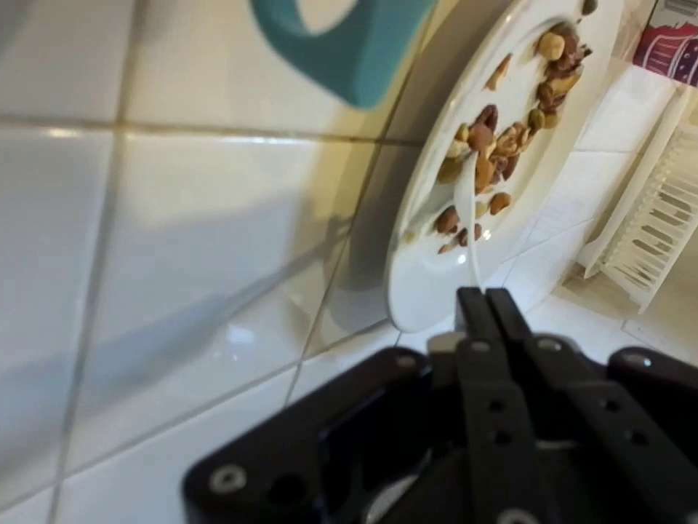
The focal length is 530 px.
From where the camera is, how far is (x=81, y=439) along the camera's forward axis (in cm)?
16.9

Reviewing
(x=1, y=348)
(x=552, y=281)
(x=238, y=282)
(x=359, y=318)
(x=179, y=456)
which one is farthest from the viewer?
(x=552, y=281)

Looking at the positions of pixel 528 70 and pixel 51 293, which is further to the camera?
pixel 528 70

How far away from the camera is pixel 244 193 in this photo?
0.167 meters

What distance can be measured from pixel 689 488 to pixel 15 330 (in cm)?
14.0

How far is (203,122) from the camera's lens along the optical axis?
5.56 inches

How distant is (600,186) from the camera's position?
727mm

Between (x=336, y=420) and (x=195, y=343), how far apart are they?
0.102m

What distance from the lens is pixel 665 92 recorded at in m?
0.734

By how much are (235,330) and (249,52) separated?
4.05 inches

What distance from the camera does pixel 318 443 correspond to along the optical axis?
0.309 feet

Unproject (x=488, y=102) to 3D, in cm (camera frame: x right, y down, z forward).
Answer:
(6.5, -7.5, 24.6)

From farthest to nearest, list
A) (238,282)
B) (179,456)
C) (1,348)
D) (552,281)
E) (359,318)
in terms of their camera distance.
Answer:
(552,281)
(359,318)
(179,456)
(238,282)
(1,348)

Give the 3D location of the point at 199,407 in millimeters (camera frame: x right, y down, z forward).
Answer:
(-57, 56, 212)

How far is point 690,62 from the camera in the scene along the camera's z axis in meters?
0.441

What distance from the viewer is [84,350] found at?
0.151 meters

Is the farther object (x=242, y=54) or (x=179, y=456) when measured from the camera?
(x=179, y=456)

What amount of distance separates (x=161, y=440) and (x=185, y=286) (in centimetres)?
7.0

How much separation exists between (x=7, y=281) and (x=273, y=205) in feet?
0.260

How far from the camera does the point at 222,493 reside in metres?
0.084

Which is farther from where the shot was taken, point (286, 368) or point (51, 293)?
point (286, 368)

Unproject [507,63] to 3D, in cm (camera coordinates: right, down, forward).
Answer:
(7.0, -8.8, 23.2)

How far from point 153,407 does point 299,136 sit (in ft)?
0.344
